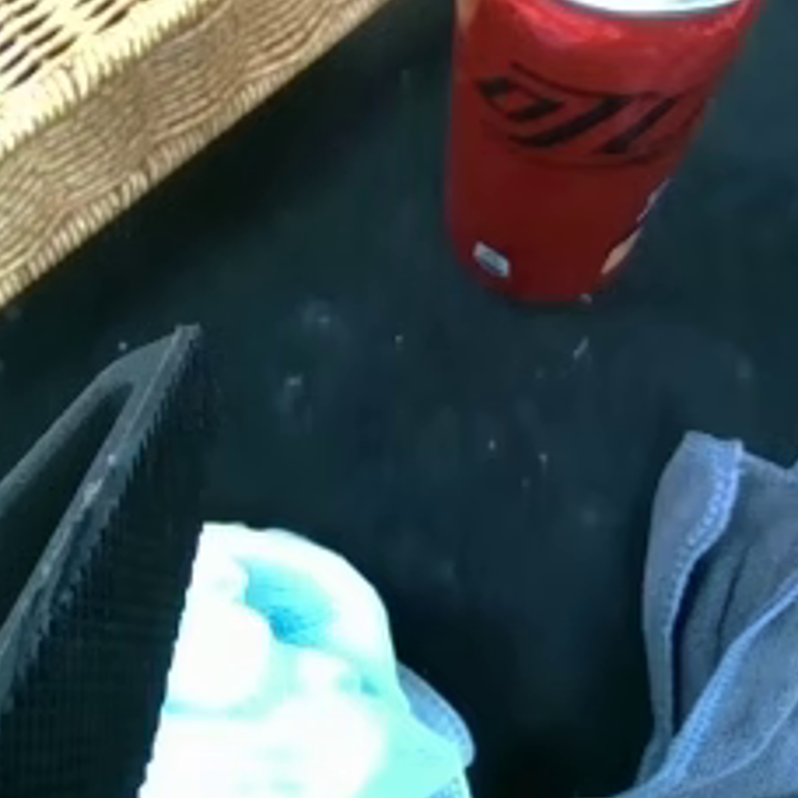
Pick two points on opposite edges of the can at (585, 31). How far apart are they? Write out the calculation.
Real size ≈ 5.3 cm
Edge pixels: (455, 25), (745, 39)
Apparent size = √((745 − 455)² + (39 − 25)²) = 290 px
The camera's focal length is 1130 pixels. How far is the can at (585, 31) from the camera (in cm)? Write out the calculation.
Depth = focal length × real size ÷ apparent size = 1130 × 5.3 ÷ 290 = 20.7 cm
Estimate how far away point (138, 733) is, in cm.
9.9
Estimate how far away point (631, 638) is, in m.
0.301
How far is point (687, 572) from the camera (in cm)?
27.9
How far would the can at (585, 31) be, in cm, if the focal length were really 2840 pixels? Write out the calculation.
Depth = focal length × real size ÷ apparent size = 2840 × 5.3 ÷ 290 = 51.9 cm
